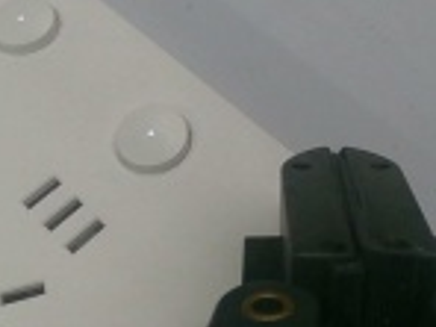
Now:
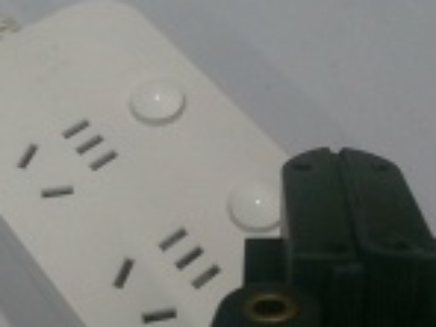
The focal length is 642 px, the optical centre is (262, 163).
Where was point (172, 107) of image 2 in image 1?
[41, 28]
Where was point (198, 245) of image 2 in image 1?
[76, 198]
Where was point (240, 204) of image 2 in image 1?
[129, 139]
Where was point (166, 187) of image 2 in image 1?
[34, 128]
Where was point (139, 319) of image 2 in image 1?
out of view
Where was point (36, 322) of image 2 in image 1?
out of view
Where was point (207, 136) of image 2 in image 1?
[88, 60]
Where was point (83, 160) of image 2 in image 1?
out of view
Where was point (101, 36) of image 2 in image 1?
out of view
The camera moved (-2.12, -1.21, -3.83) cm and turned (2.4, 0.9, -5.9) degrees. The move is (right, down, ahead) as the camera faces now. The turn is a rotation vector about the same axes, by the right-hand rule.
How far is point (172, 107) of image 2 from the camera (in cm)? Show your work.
In image 1: (41, 28)
Lens distortion: small
With the camera's turn undone = (41, 28) rotated by (-2.4, -0.9, 5.9) degrees = (45, 33)
Parallax in x = 45 − 172 = -127 px
Pixels from centre = 45 − 262 = -217 px
Depth = (focal length × move right − pixels from centre × move ahead) ÷ parallax = (642 × (-2.12) − (-217) × (-3.83)) ÷ (-127) = (-1361.04 − 831.11) ÷ (-127) = -2192.15 ÷ (-127) = 17.3 cm
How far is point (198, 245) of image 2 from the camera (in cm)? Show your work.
In image 1: (76, 198)
Lens distortion: small
With the camera's turn undone = (76, 198) rotated by (-2.4, -0.9, 5.9) degrees = (61, 205)
Parallax in x = 61 − 198 = -137 px
Pixels from centre = 61 − 262 = -201 px
Depth = (focal length × move right − pixels from centre × move ahead) ÷ parallax = (642 × (-2.12) − (-201) × (-3.83)) ÷ (-137) = (-1361.04 − 769.83) ÷ (-137) = -2130.87 ÷ (-137) = 15.6 cm
